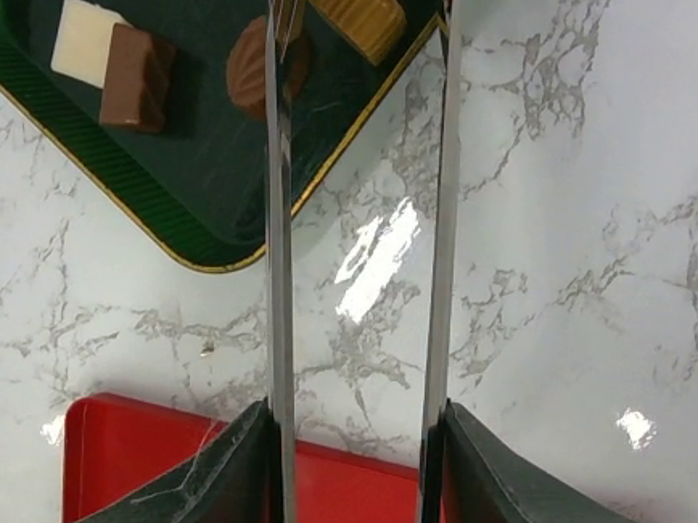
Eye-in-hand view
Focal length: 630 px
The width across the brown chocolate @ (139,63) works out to 0.021 metres.
